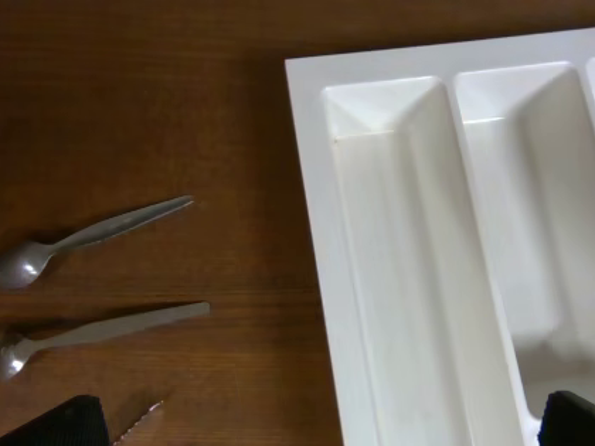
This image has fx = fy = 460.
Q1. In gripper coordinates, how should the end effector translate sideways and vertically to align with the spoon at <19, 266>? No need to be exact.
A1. left: 18 centimetres, down: 5 centimetres

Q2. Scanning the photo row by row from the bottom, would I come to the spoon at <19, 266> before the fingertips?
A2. no

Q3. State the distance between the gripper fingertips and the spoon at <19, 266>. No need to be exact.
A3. 26 centimetres

